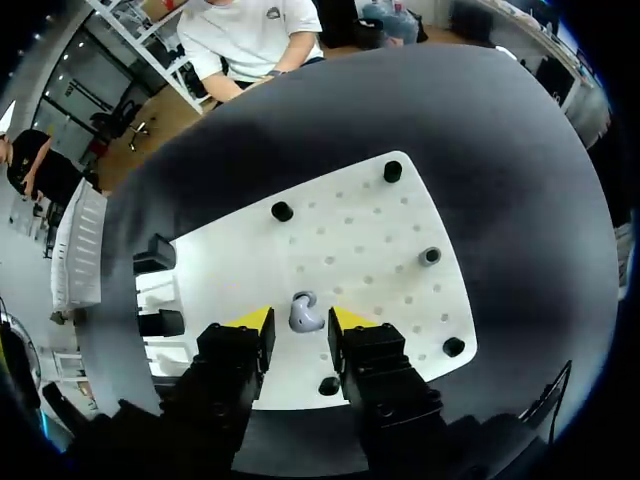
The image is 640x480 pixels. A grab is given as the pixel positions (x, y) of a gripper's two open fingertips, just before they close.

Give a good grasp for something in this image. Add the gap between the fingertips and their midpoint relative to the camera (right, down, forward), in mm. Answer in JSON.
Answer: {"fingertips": [[282, 314], [342, 301]], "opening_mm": 38, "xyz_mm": [2, 45, 121]}

